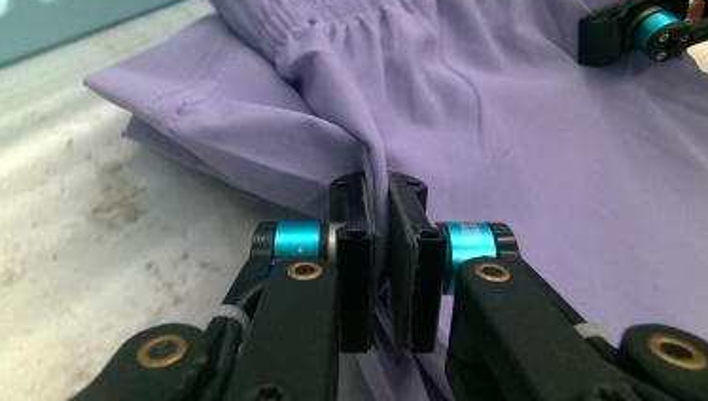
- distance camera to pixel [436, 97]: 14.5 cm
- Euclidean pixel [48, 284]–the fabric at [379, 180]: 8.3 cm
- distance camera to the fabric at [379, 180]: 10.0 cm
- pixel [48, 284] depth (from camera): 9.4 cm
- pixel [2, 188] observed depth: 10.3 cm
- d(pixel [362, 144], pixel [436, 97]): 5.3 cm
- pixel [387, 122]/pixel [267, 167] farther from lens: Pixel [387, 122]
